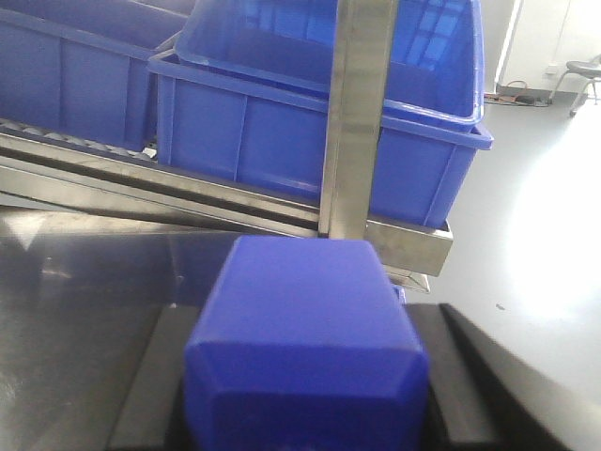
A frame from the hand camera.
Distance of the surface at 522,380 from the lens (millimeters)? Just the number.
78

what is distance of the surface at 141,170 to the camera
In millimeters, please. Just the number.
673

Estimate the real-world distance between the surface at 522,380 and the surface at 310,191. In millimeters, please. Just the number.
617

